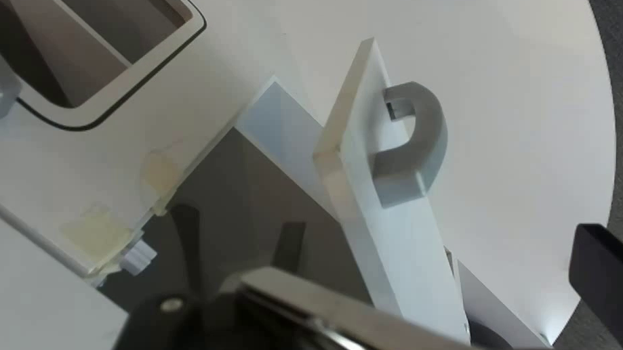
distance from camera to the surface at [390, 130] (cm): 25.9
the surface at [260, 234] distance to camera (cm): 37.5
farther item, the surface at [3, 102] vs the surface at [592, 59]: surface at [592, 59]
